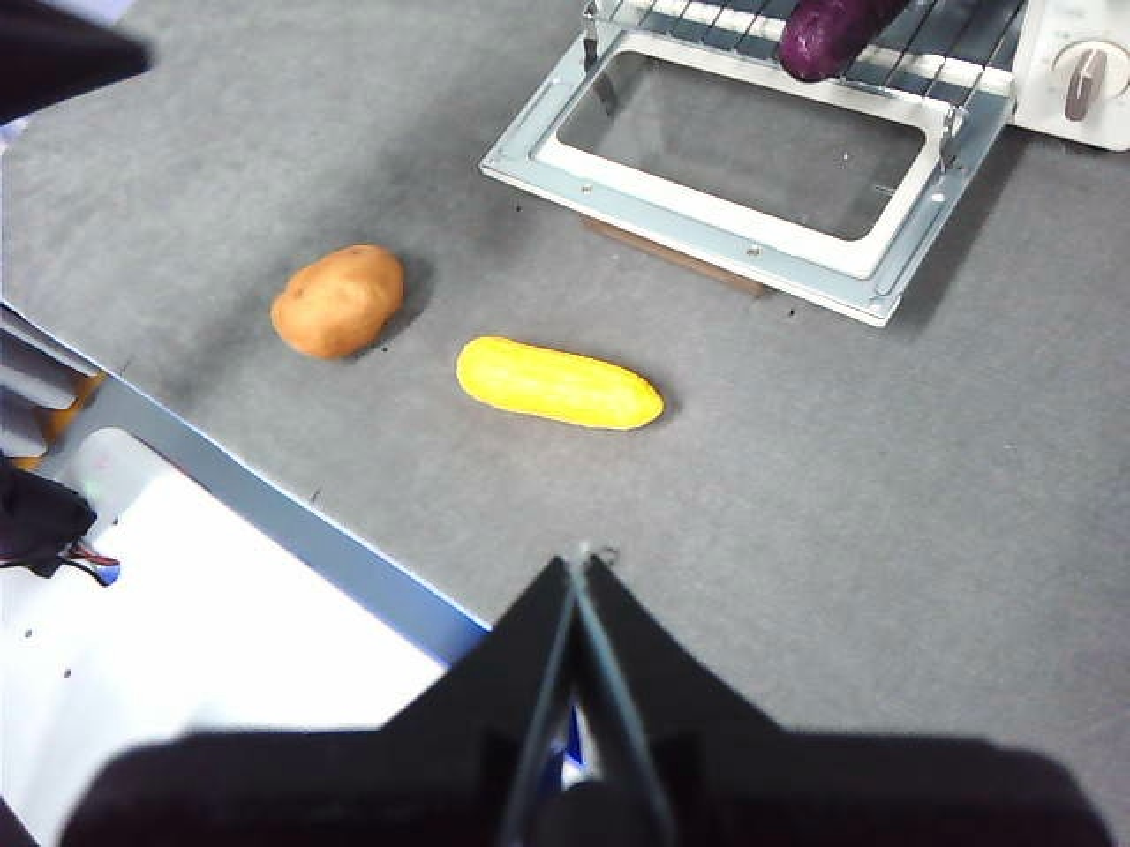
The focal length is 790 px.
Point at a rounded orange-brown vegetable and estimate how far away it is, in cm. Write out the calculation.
Location: (336, 304)
Opposite edges: (280, 335), (402, 270)
Span in pixels = √((402 − 280)² + (335 − 270)²) = 138 px
True span ≈ 9.3 cm
Depth = focal length × true span ÷ span in pixels = 790 × 9.3 ÷ 138 = 53.2 cm
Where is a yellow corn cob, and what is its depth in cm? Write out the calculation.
Location: (507, 374)
Opposite edges: (458, 363), (661, 410)
Span in pixels = √((661 − 458)² + (410 − 363)²) = 208 px
True span ≈ 13.0 cm
Depth = focal length × true span ÷ span in pixels = 790 × 13.0 ÷ 208 = 49.4 cm
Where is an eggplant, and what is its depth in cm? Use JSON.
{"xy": [825, 34], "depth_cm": 41.6}
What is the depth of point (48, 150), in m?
0.76
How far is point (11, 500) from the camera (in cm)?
50.6
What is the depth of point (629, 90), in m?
0.60
